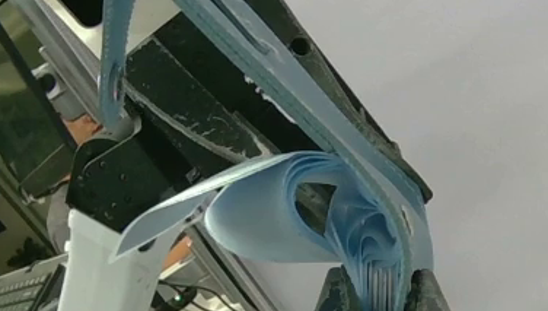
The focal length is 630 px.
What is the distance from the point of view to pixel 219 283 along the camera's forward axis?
816 millimetres

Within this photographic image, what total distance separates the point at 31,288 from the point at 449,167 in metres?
0.495

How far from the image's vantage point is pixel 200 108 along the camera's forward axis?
26.3 centimetres

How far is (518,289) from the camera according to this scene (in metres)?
0.707

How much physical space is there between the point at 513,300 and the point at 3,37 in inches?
23.73

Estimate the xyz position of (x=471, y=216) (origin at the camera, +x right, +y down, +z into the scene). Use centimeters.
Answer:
(22.5, 6.9, 69.3)

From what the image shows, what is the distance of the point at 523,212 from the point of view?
2.188 feet

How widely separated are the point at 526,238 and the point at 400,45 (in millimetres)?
260

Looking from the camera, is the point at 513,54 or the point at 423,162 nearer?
the point at 513,54

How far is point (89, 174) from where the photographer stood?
0.386m

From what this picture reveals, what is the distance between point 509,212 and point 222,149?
50.5 cm

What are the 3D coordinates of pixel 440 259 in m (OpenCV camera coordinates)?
(0.200, 0.124, 0.730)

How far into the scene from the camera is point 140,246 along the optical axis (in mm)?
410

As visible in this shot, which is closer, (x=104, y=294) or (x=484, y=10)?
(x=104, y=294)

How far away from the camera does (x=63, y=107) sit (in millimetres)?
780

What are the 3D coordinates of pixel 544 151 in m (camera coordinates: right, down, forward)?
(0.285, -0.006, 0.631)

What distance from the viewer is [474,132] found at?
0.652 metres

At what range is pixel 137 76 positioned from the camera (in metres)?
0.264

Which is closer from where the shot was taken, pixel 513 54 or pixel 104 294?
pixel 104 294

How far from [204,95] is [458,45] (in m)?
0.426

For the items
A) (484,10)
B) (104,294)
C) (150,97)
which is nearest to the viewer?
(150,97)

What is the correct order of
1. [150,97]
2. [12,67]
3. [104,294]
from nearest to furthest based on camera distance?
[150,97], [104,294], [12,67]

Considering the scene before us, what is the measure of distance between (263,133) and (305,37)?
0.043 meters
